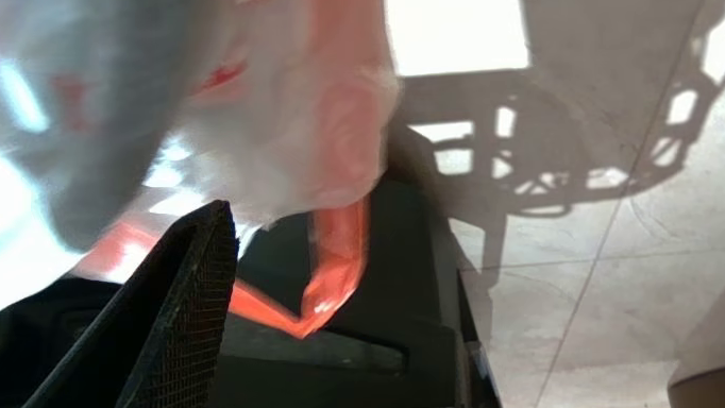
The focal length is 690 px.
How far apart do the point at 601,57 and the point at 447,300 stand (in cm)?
19.1

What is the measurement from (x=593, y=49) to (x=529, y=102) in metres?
0.06

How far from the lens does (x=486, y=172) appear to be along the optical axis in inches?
21.26

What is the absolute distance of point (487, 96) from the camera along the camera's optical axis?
18.68 inches

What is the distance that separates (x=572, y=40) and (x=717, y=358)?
645mm

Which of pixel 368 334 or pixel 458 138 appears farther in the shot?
pixel 458 138

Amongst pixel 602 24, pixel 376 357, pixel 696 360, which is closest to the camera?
pixel 376 357

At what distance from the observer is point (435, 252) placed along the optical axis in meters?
0.46

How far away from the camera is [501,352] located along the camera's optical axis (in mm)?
832

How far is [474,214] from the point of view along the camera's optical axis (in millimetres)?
586

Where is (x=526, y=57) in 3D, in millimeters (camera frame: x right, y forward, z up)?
(107, 446, 95)

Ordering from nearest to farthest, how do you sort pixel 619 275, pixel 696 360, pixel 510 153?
pixel 510 153
pixel 619 275
pixel 696 360

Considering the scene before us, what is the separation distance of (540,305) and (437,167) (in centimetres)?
27.6

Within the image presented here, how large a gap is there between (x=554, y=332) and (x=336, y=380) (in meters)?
0.53

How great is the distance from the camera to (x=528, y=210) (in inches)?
23.05

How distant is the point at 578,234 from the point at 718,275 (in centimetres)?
19.7

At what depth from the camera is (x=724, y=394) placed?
2.855ft

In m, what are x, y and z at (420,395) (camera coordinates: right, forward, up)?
(0.029, 0.341, -0.097)

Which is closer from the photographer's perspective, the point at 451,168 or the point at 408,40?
the point at 408,40

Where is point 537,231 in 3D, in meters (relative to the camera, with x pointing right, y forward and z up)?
(0.158, 0.611, -0.024)

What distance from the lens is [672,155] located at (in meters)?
0.53

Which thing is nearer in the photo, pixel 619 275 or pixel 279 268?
pixel 279 268

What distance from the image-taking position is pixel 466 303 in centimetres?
56.5
